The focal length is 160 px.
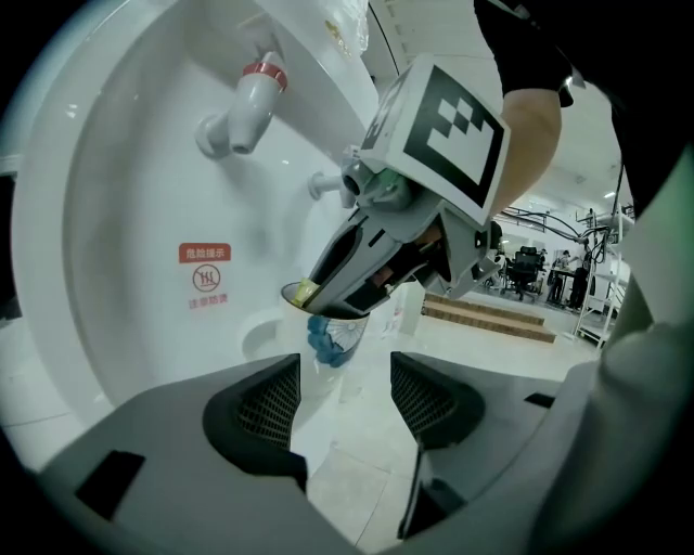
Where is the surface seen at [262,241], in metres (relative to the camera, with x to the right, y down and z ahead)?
(-0.073, -0.031, 0.130)

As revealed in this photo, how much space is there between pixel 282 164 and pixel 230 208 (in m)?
0.07

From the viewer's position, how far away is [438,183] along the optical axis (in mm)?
79

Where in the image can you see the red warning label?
[205,276]

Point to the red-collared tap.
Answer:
(256, 91)

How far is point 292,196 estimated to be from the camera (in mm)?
148

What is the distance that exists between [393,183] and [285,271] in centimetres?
12.5

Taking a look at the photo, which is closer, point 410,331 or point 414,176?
point 414,176

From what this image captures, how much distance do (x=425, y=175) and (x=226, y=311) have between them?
0.539 feet

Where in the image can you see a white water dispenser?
(120, 206)

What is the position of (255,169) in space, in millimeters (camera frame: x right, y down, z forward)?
(-73, -86, 107)

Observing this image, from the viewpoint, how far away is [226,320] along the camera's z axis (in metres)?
0.11

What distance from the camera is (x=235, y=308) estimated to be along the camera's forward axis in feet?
0.38

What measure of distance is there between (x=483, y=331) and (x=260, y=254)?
2.52 meters

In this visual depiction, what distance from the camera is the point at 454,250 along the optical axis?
0.10 m

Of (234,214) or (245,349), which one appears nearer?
(234,214)

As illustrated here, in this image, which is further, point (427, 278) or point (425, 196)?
point (427, 278)

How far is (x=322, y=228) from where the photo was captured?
20.0cm

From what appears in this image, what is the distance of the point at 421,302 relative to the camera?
135.9 cm

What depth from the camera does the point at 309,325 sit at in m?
0.11
